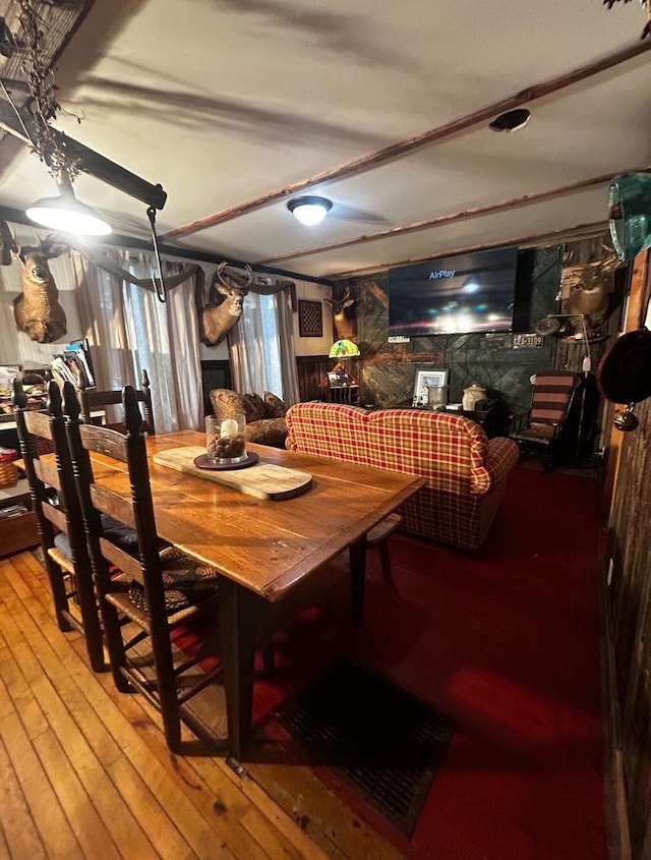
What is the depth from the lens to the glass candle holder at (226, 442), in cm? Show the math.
Edges: (225, 416), (225, 463)
Actual span across the line of sight ≈ 22.3 cm
Apparent span = 463 - 416 = 47 px
Focal length ≈ 360 px
Distance from the camera = focal length * actual span / apparent span = 360 * 22.3 / 47 = 170.8 cm
